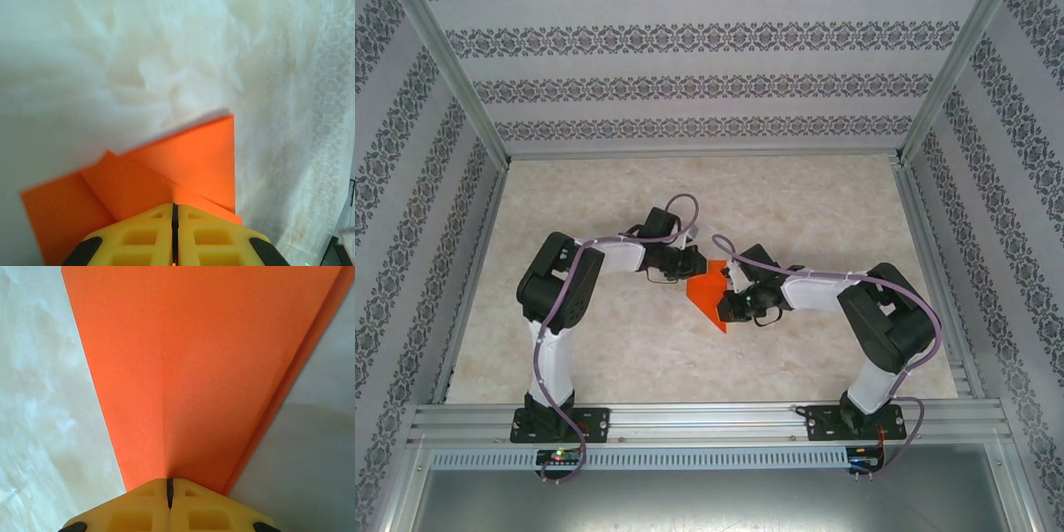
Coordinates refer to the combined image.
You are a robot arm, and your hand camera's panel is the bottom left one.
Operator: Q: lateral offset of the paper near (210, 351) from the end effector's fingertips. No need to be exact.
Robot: 0.01 meters to the right
